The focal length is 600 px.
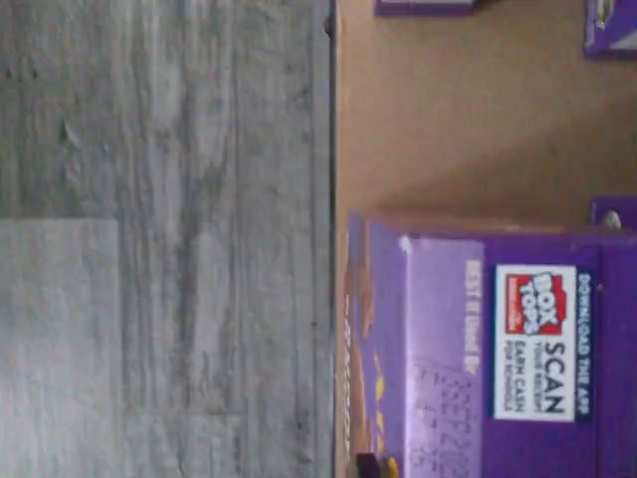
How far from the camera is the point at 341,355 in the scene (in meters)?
0.305

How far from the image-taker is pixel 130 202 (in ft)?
1.247

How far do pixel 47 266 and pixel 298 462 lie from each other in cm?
20.4

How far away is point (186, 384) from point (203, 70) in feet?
0.654

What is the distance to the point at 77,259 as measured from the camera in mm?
383

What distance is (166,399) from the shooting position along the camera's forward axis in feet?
1.279

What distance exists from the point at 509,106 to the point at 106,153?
242 mm

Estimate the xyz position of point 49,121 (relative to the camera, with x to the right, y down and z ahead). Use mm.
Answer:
(-173, -80, 377)

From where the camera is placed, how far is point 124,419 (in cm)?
39.1

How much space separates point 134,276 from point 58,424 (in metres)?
0.110

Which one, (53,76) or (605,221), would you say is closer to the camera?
(605,221)

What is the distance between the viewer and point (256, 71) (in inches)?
14.68

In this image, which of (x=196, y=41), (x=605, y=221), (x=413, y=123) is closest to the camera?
(x=605, y=221)

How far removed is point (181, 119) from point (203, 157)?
0.088 ft

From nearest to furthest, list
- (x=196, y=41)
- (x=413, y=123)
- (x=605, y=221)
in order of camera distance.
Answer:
(x=605, y=221), (x=413, y=123), (x=196, y=41)

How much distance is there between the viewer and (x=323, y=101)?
374mm

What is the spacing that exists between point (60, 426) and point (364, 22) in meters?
0.312

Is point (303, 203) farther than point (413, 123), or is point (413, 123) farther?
point (303, 203)

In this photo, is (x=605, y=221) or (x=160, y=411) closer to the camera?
(x=605, y=221)

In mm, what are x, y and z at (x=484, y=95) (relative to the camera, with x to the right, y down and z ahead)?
(79, -78, 303)

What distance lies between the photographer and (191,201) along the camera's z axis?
38.0 centimetres

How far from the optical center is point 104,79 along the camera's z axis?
0.374 m

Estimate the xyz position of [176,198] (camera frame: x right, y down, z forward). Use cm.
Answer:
(-9.5, -3.2, 38.0)
